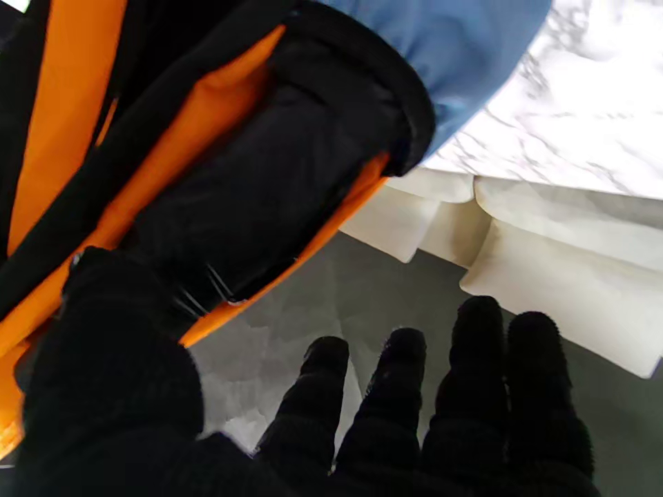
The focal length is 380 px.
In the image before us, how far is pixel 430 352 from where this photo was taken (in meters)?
0.65

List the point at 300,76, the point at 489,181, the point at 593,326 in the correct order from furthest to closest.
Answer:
the point at 489,181, the point at 593,326, the point at 300,76

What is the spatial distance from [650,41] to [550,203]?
45.9cm

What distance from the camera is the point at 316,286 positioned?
34.23 inches

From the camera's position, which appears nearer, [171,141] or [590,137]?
[171,141]

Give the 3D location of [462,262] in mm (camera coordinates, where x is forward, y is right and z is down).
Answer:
(695, 248, 27)

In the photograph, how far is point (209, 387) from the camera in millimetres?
994

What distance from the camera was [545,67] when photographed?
0.811ft

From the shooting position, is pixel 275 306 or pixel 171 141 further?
pixel 275 306

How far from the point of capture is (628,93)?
23.2 cm

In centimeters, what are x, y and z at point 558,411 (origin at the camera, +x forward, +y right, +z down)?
(9.1, 5.8, 4.2)

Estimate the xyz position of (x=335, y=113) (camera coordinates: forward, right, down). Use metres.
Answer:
(0.124, 0.002, -0.043)

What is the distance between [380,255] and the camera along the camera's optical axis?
2.642ft

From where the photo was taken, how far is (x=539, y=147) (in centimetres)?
35.2

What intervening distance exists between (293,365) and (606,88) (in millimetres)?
739

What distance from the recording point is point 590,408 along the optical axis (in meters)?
0.49

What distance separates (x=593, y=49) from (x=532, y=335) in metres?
0.20

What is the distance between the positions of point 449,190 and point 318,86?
2.196 feet

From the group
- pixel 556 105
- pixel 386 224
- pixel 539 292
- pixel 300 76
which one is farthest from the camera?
pixel 386 224

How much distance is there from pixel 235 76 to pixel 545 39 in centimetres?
20.3

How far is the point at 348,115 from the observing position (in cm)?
12.4

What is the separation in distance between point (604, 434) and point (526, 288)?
0.23 metres
